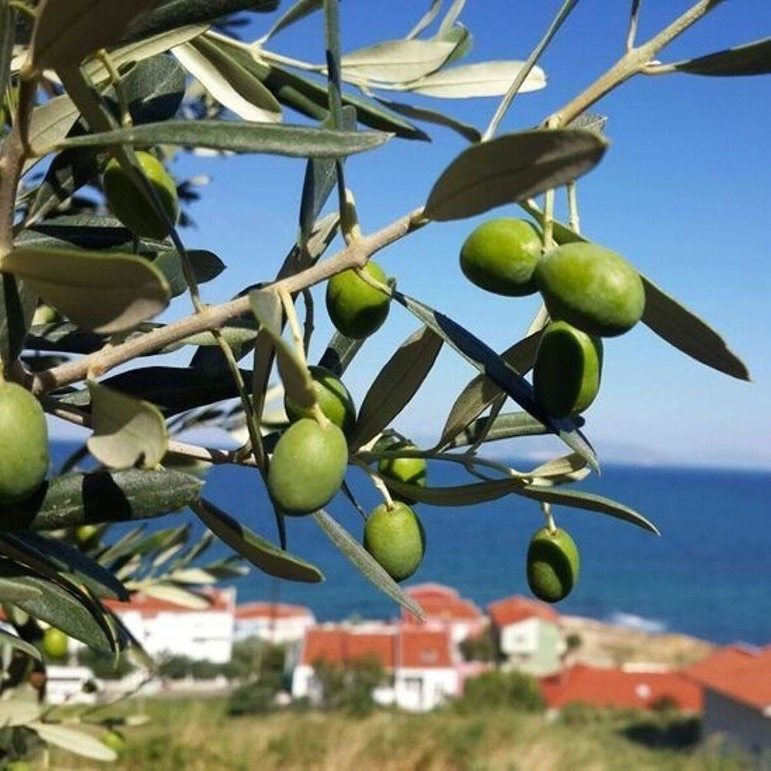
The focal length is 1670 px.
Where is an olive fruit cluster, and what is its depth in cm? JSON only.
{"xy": [568, 300], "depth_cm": 34.8}
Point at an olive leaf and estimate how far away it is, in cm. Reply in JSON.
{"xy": [236, 138], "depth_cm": 33.3}
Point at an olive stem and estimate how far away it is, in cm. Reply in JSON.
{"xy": [228, 309], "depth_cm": 36.7}
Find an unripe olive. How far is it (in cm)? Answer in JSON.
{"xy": [591, 288], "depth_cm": 34.3}
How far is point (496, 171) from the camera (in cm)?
32.0
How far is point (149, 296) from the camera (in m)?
0.312
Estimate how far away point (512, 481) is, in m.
0.425
